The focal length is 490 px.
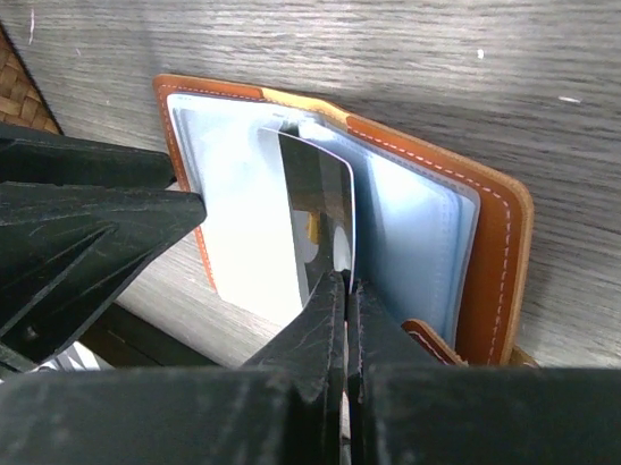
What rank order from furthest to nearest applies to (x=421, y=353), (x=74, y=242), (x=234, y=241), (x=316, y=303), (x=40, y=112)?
(x=40, y=112)
(x=234, y=241)
(x=74, y=242)
(x=316, y=303)
(x=421, y=353)

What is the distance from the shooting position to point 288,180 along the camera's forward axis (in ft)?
0.534

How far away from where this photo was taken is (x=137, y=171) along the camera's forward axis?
0.664ft

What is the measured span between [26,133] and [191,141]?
5.4 cm

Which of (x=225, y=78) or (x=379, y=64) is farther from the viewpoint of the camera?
(x=225, y=78)

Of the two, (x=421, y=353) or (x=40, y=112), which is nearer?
(x=421, y=353)

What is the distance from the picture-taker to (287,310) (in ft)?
0.666

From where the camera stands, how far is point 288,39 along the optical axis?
143mm

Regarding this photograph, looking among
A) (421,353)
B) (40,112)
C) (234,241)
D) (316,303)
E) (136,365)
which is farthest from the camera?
(136,365)

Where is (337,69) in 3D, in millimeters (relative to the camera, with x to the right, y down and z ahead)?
(8, -45, 136)

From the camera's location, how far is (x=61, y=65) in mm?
251

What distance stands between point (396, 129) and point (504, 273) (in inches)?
1.87

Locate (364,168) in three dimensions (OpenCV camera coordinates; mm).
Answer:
(15, -17, 130)

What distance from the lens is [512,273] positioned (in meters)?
0.115

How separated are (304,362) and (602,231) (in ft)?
0.243

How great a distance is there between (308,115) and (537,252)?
75 millimetres

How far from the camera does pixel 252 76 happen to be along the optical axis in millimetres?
161

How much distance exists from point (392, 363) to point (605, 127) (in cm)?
6.5

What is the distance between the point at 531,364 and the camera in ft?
0.439

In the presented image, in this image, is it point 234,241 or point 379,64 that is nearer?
point 379,64

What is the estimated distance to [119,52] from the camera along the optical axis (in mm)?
209

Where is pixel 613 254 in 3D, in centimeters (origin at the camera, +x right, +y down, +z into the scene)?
(6.9, 0.5, 10.6)

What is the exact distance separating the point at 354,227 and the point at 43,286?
0.104m
